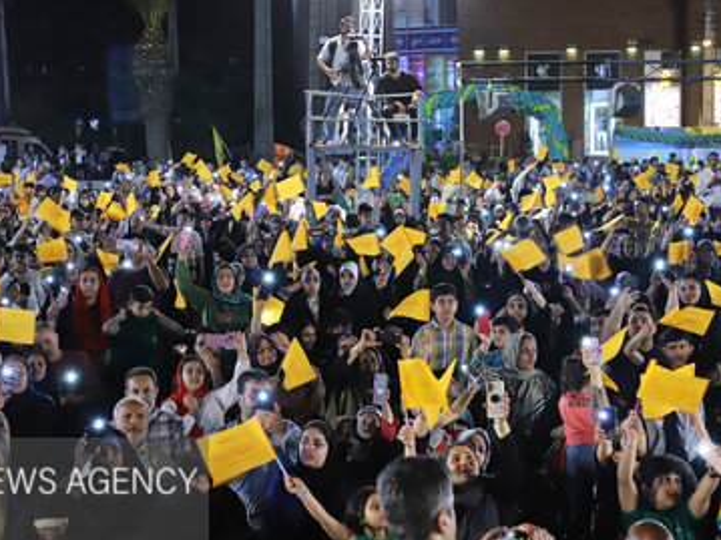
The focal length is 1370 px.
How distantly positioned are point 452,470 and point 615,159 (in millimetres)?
22051

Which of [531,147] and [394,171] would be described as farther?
[531,147]

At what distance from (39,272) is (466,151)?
100 feet

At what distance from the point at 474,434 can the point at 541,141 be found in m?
32.9

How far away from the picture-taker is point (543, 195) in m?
18.4

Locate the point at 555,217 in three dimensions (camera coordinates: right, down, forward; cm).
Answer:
(207, -56, 1457)

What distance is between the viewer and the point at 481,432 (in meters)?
6.21

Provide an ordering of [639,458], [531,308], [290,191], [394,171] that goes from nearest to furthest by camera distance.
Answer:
[639,458] < [531,308] < [290,191] < [394,171]

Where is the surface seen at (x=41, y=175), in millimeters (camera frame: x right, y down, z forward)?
(-4958, -1467, 21388)

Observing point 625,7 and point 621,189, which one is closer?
point 621,189

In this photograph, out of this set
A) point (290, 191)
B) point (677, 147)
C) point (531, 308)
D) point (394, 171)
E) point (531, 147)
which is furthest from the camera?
point (531, 147)

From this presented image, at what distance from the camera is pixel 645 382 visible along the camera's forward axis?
260 inches

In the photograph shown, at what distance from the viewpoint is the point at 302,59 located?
51189 millimetres

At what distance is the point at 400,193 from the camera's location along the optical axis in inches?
825

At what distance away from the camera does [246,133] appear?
146 feet

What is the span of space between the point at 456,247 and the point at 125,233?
12.3 feet

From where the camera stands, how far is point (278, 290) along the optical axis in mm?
11135

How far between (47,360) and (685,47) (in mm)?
43183

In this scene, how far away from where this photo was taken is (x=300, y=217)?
15.5 m

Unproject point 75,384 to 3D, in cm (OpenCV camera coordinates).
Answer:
(-175, 70, 846)

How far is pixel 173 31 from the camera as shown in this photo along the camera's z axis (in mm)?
44822

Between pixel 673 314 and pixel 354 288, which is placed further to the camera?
pixel 354 288

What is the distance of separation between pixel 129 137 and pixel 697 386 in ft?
144
